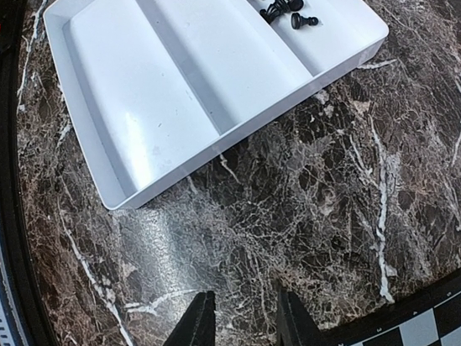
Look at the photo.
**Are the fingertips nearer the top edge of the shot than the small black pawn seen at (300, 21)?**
no

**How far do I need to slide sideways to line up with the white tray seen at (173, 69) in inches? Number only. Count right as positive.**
-2.6

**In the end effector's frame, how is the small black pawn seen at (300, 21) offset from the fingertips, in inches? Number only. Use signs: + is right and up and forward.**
1.9, 3.8, 7.9

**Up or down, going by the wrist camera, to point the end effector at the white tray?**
up

